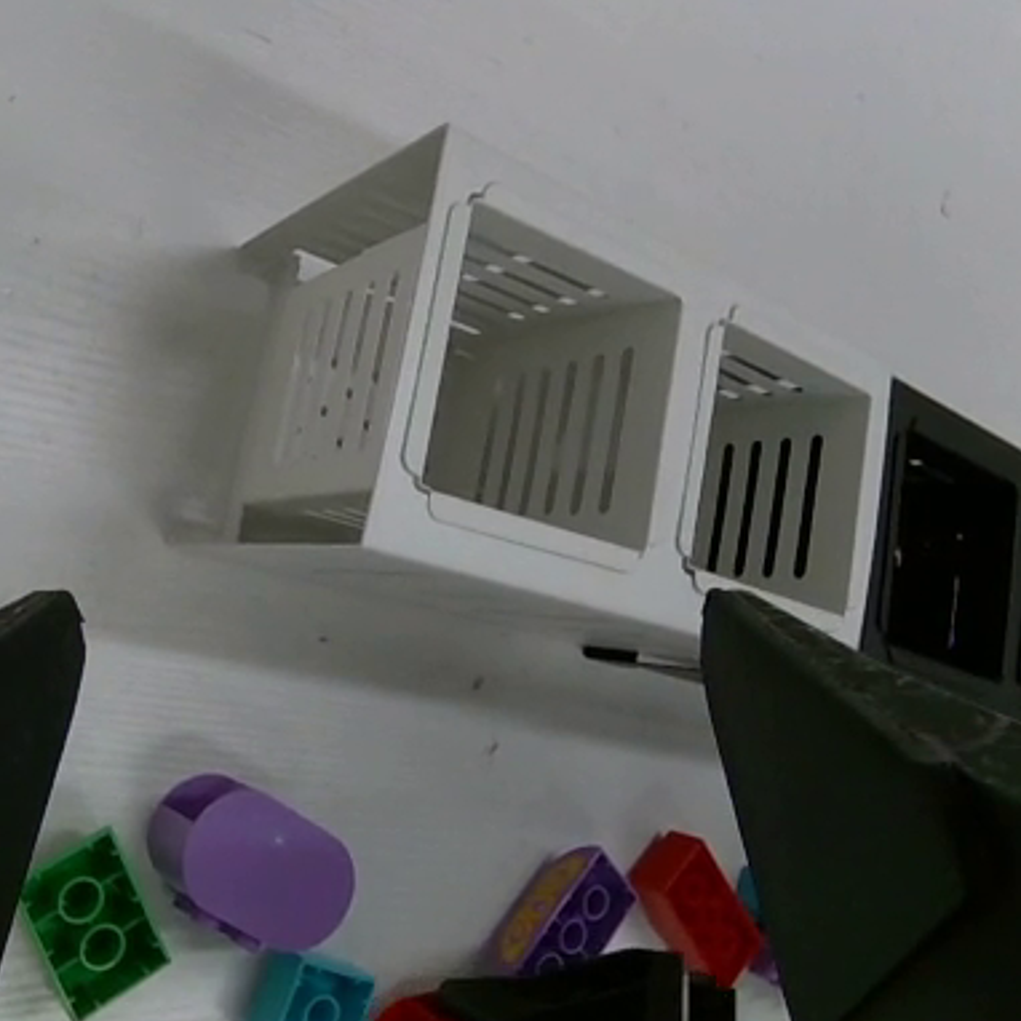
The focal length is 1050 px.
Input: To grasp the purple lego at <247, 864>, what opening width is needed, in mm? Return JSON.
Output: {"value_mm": 42}
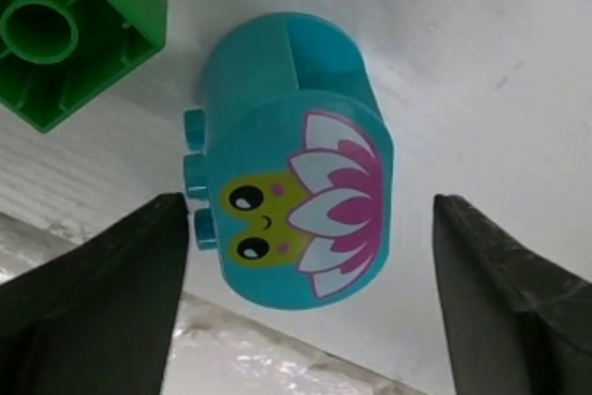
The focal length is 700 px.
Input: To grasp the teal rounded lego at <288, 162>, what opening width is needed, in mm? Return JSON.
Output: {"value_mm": 42}
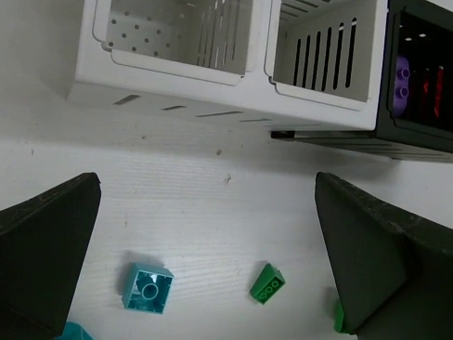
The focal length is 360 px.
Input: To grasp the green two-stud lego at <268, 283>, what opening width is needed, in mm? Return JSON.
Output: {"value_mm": 21}
